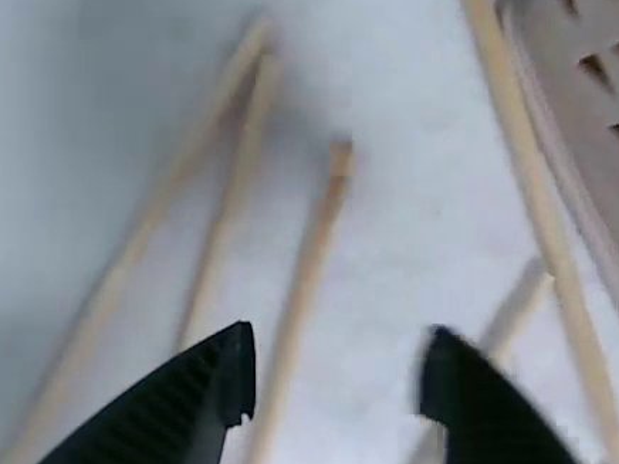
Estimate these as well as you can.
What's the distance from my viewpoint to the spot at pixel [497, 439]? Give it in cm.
9.7 cm.

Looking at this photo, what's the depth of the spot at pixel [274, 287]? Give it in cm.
16.8 cm.

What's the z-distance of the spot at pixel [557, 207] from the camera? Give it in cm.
16.7 cm.

